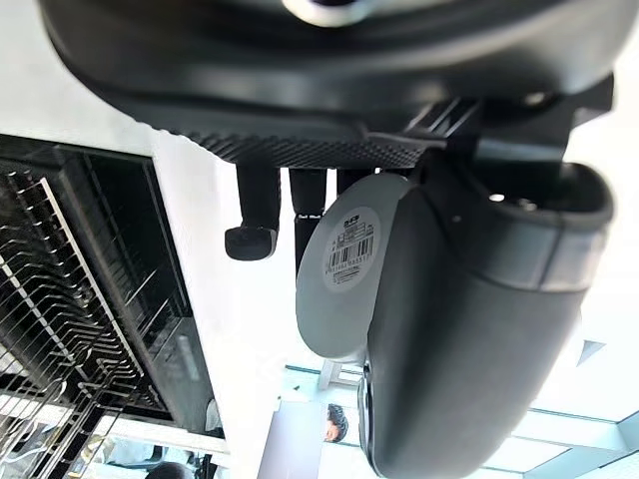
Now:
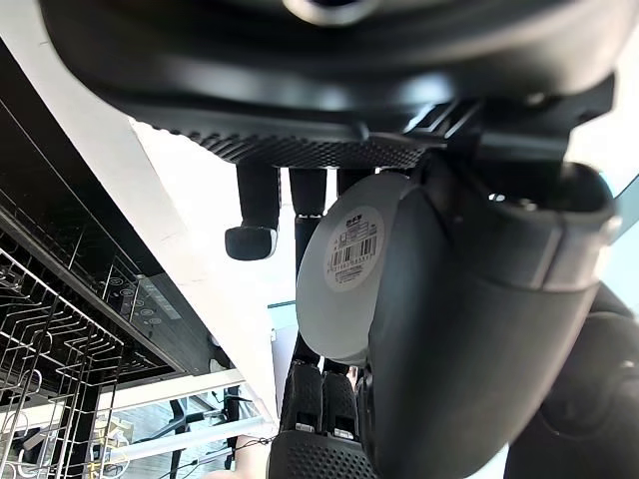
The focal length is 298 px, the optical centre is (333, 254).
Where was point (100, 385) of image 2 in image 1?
[106, 409]
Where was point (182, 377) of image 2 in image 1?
[177, 428]
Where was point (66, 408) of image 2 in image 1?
[69, 424]
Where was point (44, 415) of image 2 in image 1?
[53, 416]
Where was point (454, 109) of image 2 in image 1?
on the gripper
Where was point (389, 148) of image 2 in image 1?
on the gripper
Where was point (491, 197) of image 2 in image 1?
on the gripper
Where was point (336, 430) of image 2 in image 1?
out of view
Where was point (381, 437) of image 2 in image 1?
on the gripper
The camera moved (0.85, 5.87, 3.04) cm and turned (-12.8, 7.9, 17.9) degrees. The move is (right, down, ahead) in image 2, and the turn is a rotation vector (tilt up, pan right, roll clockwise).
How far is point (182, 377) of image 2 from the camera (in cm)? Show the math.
In image 1: (177, 428)
Lens distortion: small
Corrected for the turn = (177, 428) rotated by (12.8, -7.9, -17.9) degrees = (193, 399)
Disparity in y = 399 - 377 = 22 px
Pixels from centre = 399 - 254 = 145 px
Depth = (focal length · move down - pixels from centre · move ahead) / disparity = (298 · 5.87 - 145 · 3.04) / 22 = (1749.26 - 440.8) / 22 = 1308.46 / 22 = 59.5 cm
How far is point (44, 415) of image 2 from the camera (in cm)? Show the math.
In image 1: (53, 416)
Lens distortion: small
Corrected for the turn = (53, 416) rotated by (12.8, -7.9, -17.9) degrees = (66, 435)
Disparity in x = 66 - 44 = 22 px
Pixels from centre = 66 - 333 = -267 px
Depth = (focal length · move right - pixels from centre · move ahead) / disparity = (298 · 0.85 - (-267) · 3.04) / 22 = (253.3 - (-811.68)) / 22 = 1064.98 / 22 = 48.4 cm
